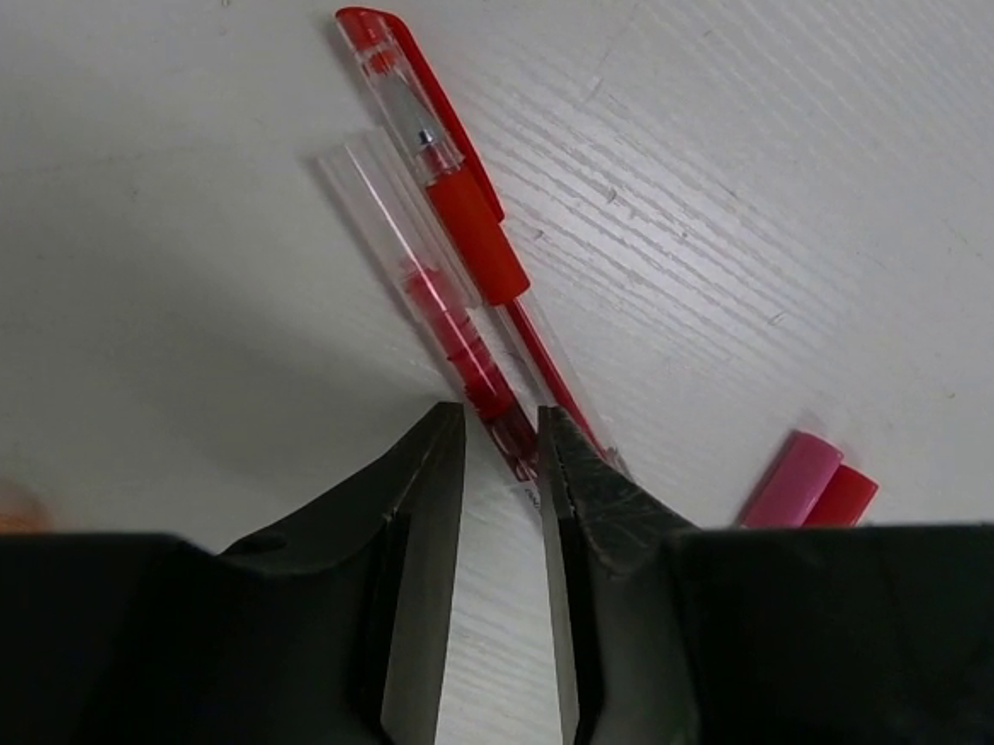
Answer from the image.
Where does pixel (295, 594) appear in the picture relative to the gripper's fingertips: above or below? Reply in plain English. Pixel (295, 594) appears below the gripper's fingertips in the picture.
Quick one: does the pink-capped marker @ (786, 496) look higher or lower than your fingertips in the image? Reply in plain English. The pink-capped marker @ (786, 496) is lower in the image.
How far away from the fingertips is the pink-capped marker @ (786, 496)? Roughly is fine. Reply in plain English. The fingertips are 8 cm from the pink-capped marker @ (786, 496).
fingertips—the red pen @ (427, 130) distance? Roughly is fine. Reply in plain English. Around 6 cm to the red pen @ (427, 130).
